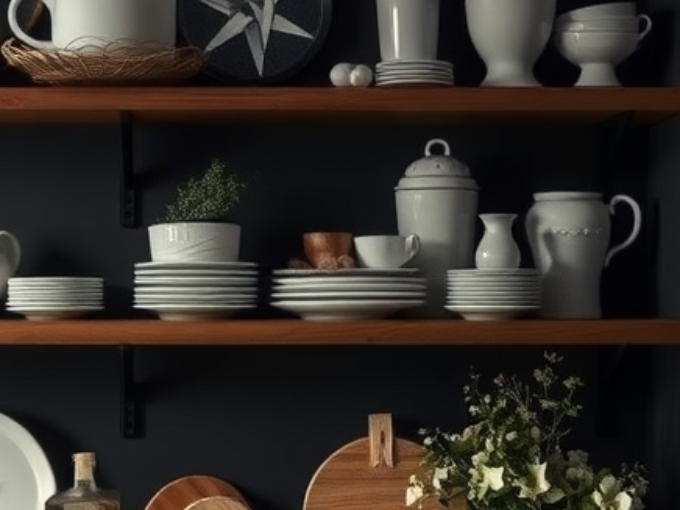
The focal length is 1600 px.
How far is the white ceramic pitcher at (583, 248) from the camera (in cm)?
327.5
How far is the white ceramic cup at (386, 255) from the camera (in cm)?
321.7
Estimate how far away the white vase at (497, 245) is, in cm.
323.0
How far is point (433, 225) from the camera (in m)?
3.28
